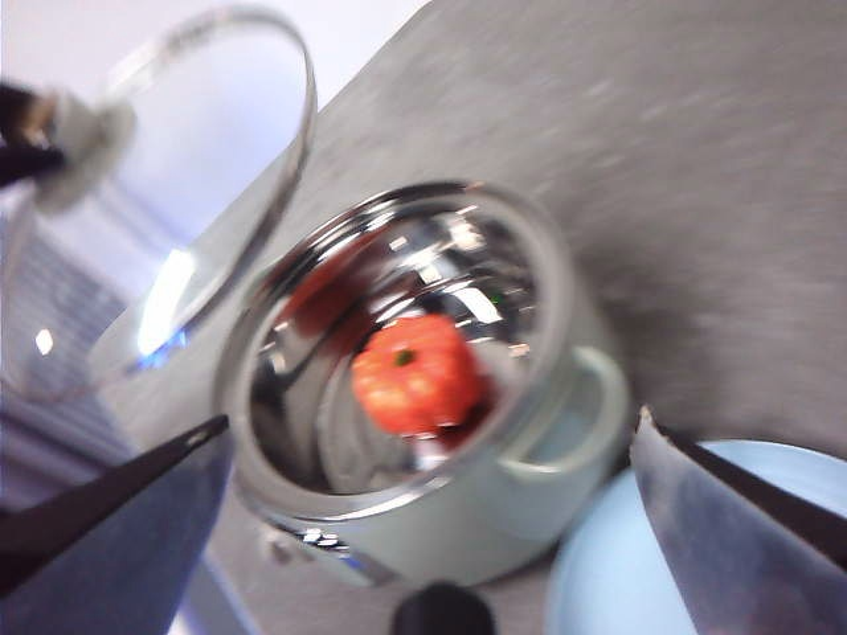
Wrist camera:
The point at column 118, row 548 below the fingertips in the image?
Yes.
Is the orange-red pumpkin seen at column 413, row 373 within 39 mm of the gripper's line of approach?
no
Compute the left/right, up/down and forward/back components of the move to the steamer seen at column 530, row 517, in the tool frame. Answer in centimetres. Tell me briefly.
You'd move 5 cm right, 14 cm down and 14 cm forward.
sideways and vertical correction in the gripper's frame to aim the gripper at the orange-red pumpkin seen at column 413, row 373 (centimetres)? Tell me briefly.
Go 1 cm left and 9 cm down.
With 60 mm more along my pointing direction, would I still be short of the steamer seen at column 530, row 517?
yes
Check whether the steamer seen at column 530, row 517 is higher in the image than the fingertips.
No.
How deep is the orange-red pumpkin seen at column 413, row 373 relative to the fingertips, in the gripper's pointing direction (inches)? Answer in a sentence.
The approach depth from the fingertips to the orange-red pumpkin seen at column 413, row 373 is about 8 in.
